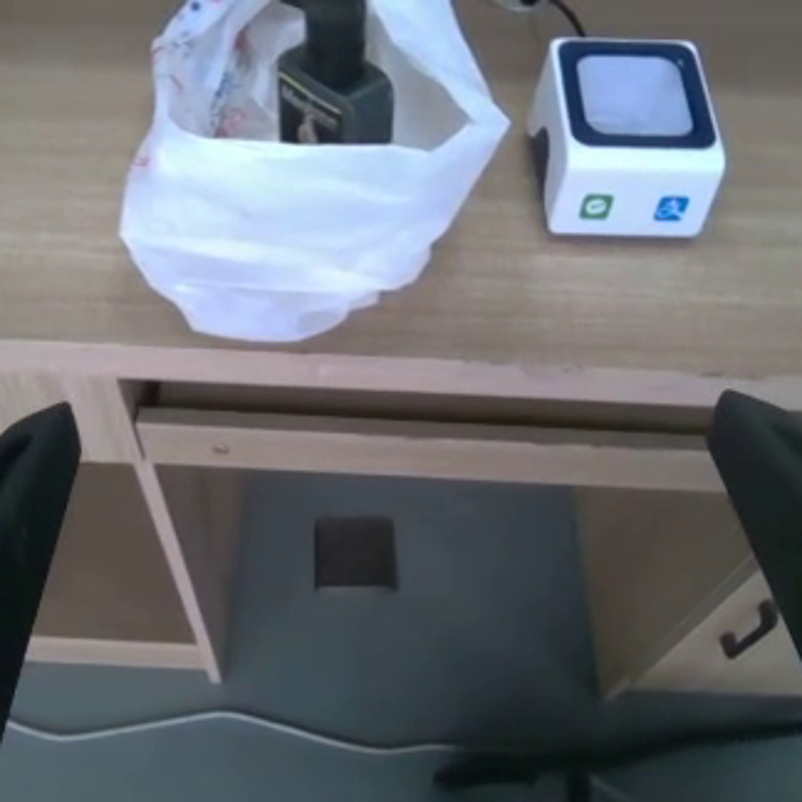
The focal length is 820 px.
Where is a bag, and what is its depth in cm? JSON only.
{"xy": [278, 231], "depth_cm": 38.5}
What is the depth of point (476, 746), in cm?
102.8
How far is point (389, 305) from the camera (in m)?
0.464
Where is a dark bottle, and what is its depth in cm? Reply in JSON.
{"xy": [332, 87], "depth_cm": 41.6}
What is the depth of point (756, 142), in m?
0.556
